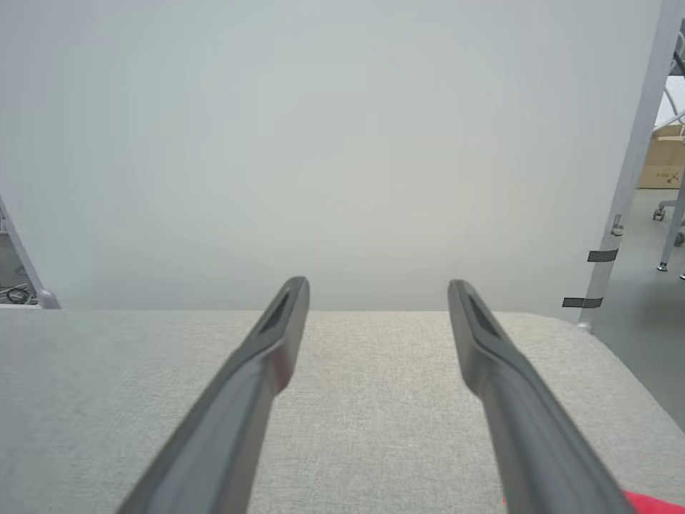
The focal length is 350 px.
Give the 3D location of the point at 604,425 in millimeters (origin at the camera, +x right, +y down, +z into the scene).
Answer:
(240, 155, 301)

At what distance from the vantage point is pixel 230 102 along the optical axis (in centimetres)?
58.0

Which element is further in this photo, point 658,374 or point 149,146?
point 658,374

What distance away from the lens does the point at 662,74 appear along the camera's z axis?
17.21 inches

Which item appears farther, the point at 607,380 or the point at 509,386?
the point at 607,380

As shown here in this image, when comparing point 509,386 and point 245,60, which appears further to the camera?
point 245,60

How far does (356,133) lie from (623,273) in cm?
145.7

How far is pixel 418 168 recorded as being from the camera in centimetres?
56.5

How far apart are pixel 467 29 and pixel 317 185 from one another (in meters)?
0.323

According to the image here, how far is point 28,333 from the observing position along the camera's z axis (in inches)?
18.67

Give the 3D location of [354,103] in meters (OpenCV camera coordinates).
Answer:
(0.019, -0.238, 0.541)

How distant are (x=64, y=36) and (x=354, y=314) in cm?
65.9

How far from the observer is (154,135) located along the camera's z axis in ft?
2.077

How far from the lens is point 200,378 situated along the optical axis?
1.227 feet

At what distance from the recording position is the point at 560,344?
414mm

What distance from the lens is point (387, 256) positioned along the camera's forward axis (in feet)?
2.118

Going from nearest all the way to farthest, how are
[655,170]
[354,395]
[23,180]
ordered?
[354,395] < [23,180] < [655,170]

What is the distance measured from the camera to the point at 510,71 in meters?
0.477

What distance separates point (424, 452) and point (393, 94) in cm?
47.3

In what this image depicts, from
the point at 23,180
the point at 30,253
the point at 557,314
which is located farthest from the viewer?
the point at 30,253

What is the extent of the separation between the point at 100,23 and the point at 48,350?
1.650ft

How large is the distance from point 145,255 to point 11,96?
369 mm

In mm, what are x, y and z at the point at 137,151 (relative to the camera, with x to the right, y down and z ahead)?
(-374, -192, 654)
